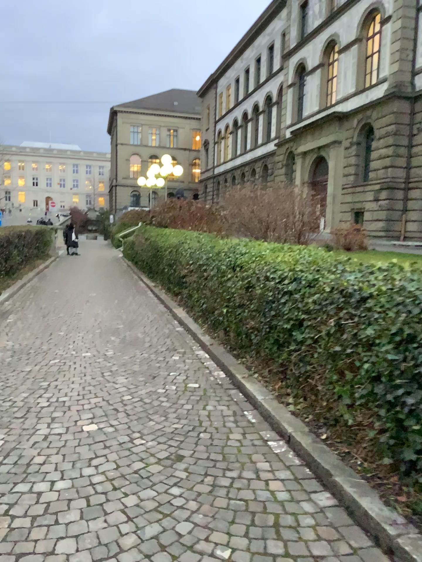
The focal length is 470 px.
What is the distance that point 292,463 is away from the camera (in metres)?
2.93

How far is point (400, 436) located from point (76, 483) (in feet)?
6.09

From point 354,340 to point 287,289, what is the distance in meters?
1.21

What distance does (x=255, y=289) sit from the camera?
4.86m

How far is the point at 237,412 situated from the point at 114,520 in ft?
5.12

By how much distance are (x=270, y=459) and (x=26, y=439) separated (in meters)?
1.68

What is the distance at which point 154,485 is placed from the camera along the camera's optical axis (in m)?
2.65

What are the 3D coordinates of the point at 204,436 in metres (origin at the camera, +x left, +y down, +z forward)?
(0.04, 1.14, 3.27)

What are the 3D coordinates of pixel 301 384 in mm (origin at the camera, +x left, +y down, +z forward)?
(-736, 885, 3760)

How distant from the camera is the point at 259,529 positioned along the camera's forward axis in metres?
2.30

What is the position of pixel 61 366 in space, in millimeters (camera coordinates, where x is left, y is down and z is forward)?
(1546, 956, 4840)

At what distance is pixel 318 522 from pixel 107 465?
1288mm

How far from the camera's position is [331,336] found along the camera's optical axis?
135 inches

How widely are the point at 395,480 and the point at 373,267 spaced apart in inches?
69.0

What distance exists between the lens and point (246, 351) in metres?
4.90

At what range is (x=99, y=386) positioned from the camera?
427 centimetres

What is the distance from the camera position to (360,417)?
2947mm

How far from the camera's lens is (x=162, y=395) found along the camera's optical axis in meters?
4.07
